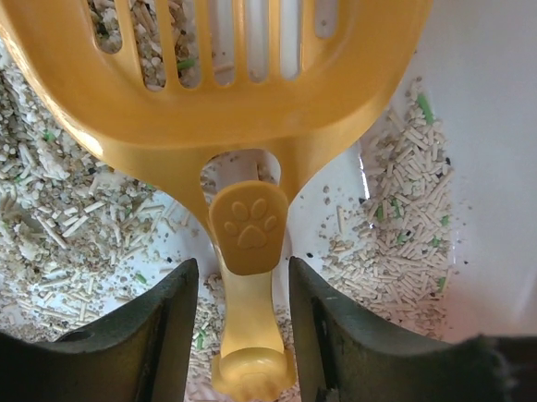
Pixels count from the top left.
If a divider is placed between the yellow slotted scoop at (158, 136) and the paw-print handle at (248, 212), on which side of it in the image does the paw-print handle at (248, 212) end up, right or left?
right

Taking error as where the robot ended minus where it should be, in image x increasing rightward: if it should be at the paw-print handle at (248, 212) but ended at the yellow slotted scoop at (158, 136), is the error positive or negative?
negative

